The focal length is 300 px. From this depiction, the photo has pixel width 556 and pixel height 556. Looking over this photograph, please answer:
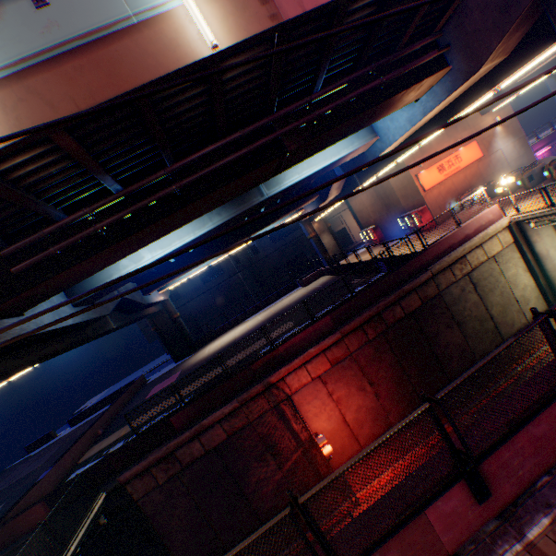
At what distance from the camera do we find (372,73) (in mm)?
10287

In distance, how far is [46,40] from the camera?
554 cm

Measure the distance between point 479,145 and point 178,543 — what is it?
3525cm

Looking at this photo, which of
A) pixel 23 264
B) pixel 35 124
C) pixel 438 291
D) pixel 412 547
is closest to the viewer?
pixel 412 547

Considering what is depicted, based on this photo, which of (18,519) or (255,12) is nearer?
(255,12)

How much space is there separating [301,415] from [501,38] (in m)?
15.7

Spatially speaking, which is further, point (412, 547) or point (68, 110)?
point (68, 110)

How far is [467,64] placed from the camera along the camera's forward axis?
1022 cm

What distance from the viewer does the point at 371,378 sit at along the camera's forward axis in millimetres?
15418

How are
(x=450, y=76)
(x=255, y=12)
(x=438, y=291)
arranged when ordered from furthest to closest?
(x=438, y=291) → (x=450, y=76) → (x=255, y=12)

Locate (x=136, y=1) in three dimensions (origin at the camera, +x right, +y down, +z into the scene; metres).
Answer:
(-2.78, -5.45, 5.80)

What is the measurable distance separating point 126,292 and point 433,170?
2835 centimetres

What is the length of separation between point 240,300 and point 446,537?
43354mm

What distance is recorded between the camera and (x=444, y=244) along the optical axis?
16391 millimetres

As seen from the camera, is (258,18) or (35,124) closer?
(35,124)

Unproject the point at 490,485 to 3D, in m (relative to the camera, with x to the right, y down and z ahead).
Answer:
(3.23, 3.14, 4.46)

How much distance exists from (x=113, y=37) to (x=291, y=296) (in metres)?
28.8

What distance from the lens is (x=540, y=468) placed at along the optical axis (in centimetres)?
460

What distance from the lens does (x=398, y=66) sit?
10495 millimetres

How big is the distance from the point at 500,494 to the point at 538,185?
22413mm

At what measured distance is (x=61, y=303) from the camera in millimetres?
2370

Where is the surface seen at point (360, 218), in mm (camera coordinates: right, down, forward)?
(10192, -7312, 36338)

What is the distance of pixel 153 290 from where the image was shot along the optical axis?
25769 mm
